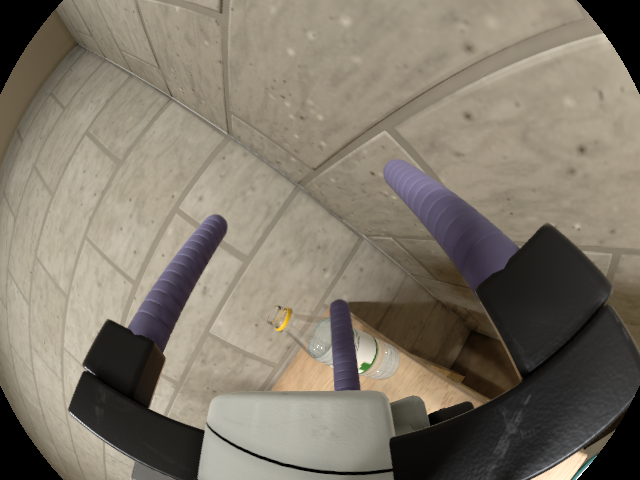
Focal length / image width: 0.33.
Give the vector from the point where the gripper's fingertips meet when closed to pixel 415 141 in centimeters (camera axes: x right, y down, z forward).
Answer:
(10.2, -10.2, 4.7)

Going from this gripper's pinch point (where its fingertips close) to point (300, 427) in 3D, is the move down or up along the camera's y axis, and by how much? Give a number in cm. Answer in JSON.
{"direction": "down", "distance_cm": 3.4}

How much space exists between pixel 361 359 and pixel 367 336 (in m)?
0.036

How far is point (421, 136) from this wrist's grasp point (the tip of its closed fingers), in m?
0.150

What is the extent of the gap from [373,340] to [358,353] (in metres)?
0.039

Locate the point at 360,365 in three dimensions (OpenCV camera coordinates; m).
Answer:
(0.054, 0.167, 0.245)

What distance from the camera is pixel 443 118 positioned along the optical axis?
141mm

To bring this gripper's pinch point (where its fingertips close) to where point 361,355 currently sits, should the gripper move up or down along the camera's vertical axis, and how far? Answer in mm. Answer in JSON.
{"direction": "down", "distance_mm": 151}

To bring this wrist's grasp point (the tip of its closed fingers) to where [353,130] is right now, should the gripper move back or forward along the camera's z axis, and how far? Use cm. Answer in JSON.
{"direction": "forward", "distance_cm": 8.9}

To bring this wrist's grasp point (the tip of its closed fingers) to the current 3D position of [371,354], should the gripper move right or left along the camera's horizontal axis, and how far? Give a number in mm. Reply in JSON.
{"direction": "right", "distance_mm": 72}

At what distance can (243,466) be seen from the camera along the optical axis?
2.0 centimetres

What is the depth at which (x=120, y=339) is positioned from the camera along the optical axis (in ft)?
0.143

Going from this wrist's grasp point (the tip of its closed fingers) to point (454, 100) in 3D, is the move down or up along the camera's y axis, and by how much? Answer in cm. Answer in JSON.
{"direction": "up", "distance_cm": 11.0}

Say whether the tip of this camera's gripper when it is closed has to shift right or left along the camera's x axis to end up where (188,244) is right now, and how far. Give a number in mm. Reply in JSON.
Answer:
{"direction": "left", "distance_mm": 64}

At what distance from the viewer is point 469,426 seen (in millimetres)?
18

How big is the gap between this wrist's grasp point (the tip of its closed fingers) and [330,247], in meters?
0.421

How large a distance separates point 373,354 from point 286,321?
0.131 m

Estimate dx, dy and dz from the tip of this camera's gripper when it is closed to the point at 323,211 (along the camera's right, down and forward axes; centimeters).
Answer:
(1.2, -7.4, 40.8)

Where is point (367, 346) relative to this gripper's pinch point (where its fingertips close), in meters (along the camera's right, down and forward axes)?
(0.066, 0.143, 0.113)

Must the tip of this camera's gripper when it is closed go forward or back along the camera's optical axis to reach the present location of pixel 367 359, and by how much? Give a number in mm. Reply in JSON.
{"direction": "forward", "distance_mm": 106}
